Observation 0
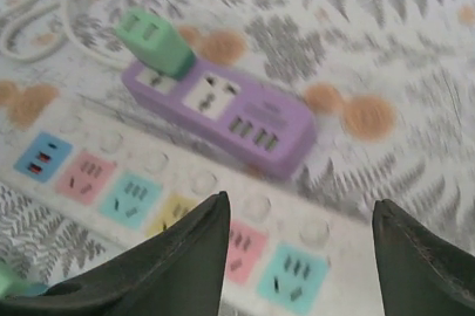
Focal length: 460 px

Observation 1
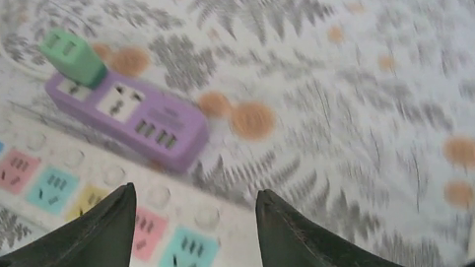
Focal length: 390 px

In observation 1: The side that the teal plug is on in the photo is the left.
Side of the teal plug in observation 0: left.
